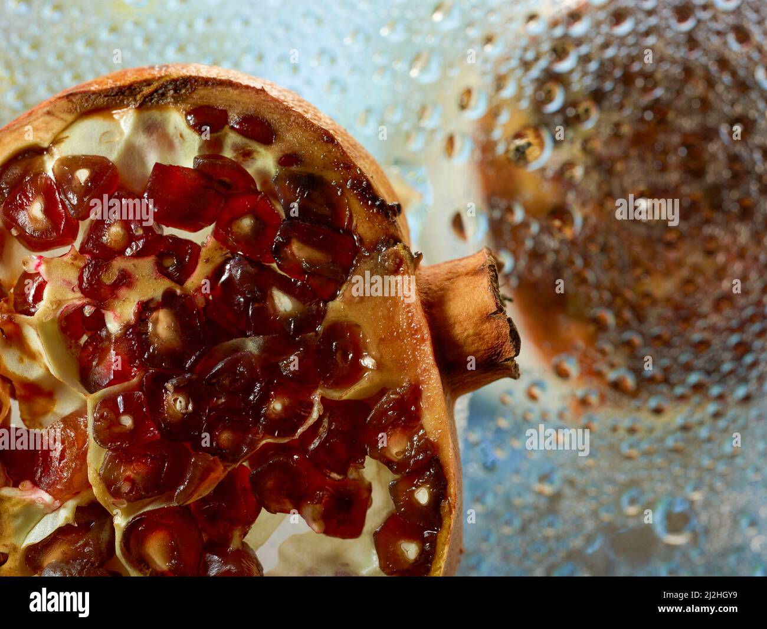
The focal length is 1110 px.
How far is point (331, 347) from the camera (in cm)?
15.8
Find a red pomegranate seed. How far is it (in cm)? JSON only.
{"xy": [399, 432], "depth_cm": 15.7}
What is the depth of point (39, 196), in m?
0.161
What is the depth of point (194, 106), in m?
0.159
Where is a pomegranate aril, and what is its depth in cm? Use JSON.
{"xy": [64, 459], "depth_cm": 16.2}
